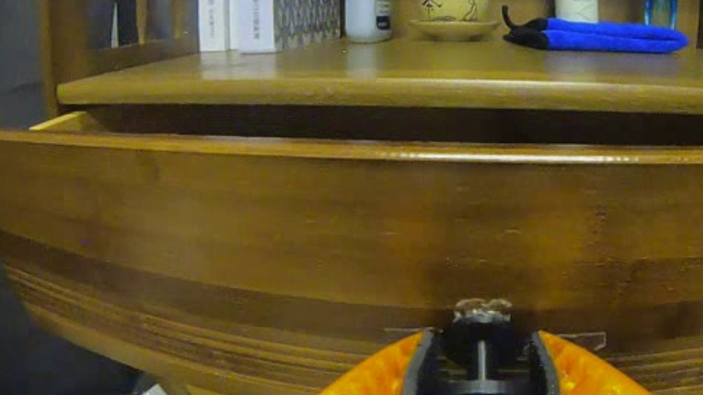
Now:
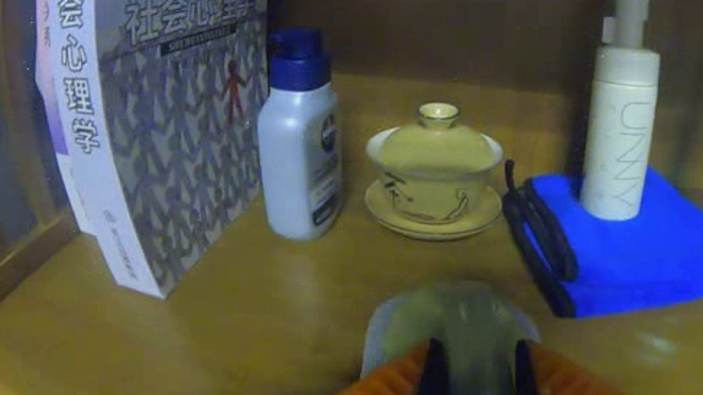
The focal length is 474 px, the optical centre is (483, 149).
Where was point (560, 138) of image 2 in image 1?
[541, 2]
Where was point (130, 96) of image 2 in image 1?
out of view
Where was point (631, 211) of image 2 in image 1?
[590, 21]
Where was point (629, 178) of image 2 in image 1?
[584, 0]
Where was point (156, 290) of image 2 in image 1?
[272, 46]
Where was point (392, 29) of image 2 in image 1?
out of view
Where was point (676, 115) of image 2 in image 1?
out of view
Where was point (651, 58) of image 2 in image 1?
out of view
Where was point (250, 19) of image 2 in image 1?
out of view
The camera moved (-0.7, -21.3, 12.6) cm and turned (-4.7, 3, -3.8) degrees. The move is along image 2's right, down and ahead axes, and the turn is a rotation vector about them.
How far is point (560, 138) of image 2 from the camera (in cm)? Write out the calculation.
Match in image 1: (541, 2)
Lens distortion: too large to triangulate
Estimated depth ~ 37.4 cm
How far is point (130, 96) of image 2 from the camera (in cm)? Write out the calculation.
Match in image 1: out of view, so can't triangulate
Estimated depth ~ 16.1 cm
